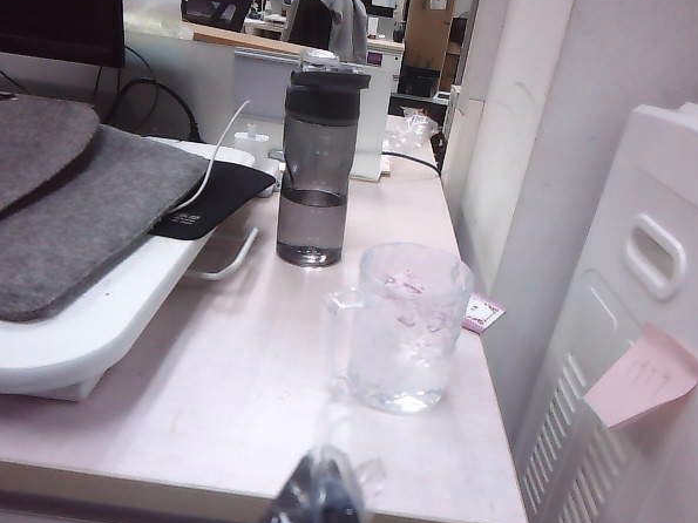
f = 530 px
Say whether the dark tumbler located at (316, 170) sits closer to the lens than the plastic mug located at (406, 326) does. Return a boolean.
false
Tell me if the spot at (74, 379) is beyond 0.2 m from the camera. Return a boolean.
true
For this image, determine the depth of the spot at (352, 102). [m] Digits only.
0.50
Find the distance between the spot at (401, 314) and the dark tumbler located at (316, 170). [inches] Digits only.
9
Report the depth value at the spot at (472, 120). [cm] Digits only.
83
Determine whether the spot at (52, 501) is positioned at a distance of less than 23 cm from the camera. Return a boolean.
false
